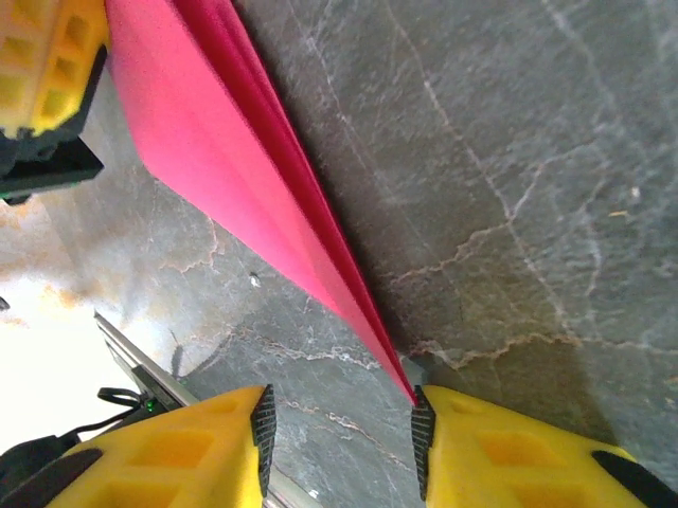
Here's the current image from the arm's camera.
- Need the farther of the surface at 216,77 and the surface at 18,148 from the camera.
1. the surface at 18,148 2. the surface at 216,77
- 1
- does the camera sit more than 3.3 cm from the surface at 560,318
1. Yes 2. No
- 1
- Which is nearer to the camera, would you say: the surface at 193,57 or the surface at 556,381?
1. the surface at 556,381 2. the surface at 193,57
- 1
